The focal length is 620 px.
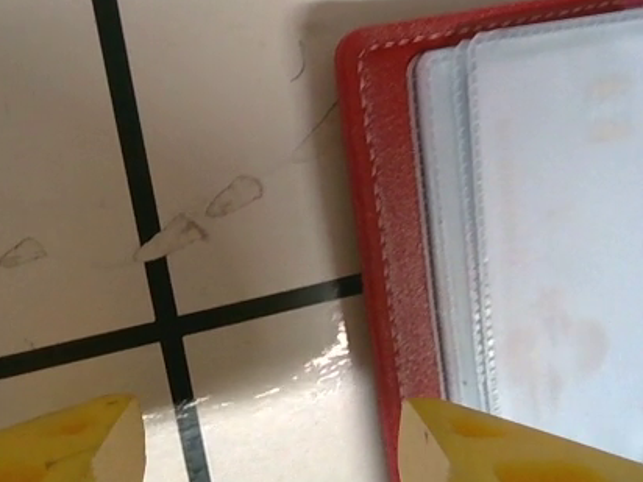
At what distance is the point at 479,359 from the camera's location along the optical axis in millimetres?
120

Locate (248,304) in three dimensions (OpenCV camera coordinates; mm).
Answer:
(-13, 11, 111)

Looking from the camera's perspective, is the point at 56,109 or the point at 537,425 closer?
the point at 56,109

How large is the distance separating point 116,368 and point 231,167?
0.04 metres

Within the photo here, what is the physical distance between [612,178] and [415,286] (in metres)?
0.04

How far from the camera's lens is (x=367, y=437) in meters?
0.13

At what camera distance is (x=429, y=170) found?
0.11 meters

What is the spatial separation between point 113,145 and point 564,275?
0.09 m

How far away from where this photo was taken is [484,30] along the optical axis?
0.11 metres

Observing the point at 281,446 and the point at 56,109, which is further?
the point at 281,446

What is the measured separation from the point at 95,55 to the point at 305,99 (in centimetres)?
3.5

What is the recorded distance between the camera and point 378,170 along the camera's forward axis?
10.5 centimetres

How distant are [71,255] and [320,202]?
44mm

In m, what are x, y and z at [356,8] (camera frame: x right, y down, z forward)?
(0.006, -0.040, 0.105)

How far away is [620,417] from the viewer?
13.4 cm

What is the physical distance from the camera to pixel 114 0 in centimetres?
9.2

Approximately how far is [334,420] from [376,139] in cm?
5.6

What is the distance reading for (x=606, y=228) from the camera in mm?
121

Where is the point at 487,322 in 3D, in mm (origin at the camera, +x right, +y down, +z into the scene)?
(30, 15, 118)

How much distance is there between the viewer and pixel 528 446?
77 mm
